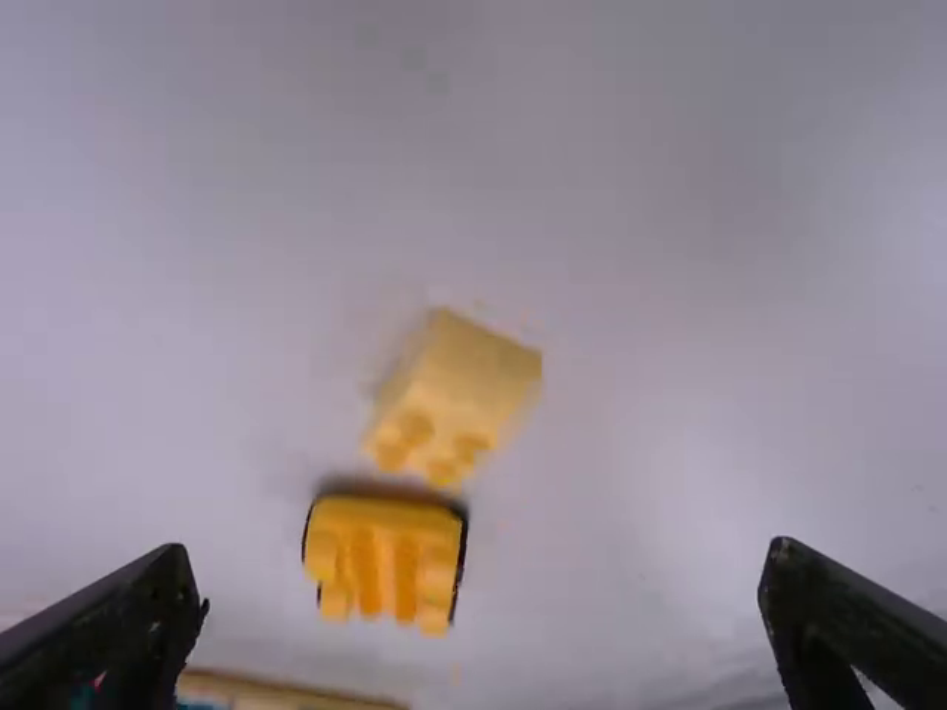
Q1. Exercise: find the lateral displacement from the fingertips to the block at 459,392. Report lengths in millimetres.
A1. That's 5 millimeters to the left.

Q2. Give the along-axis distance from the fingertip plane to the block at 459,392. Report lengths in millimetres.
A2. 55 millimeters forward.

